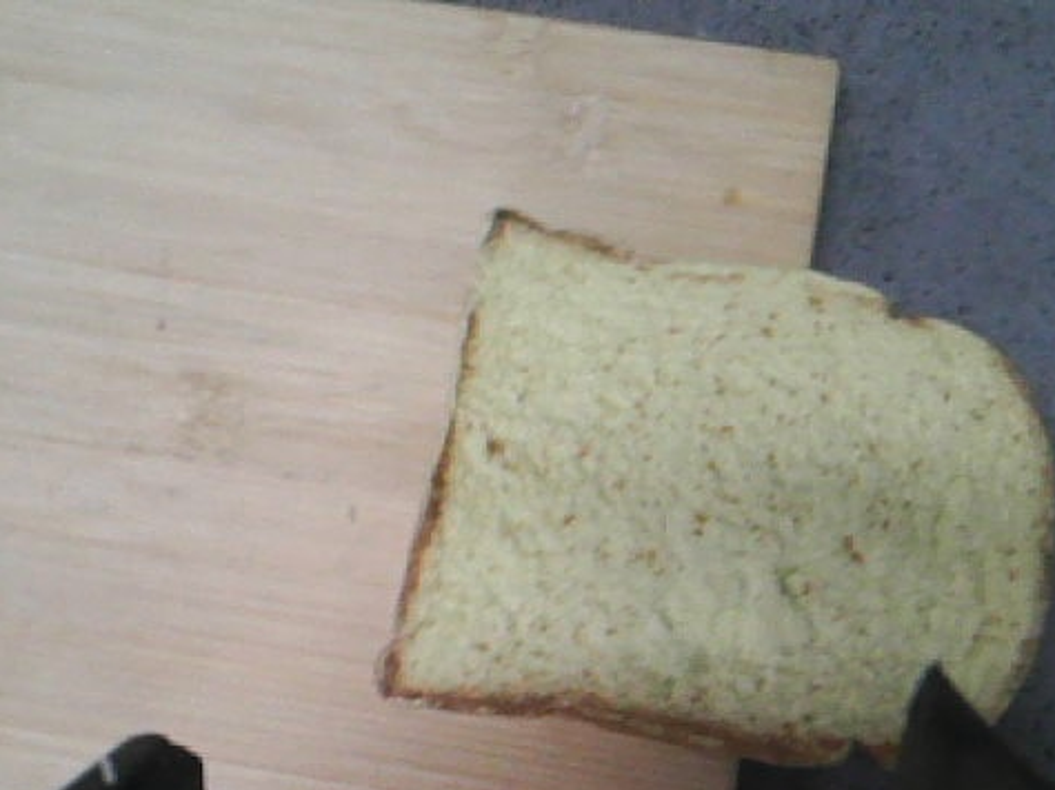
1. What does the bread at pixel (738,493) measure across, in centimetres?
13.9 centimetres.
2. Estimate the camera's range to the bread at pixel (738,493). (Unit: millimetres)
251 millimetres.
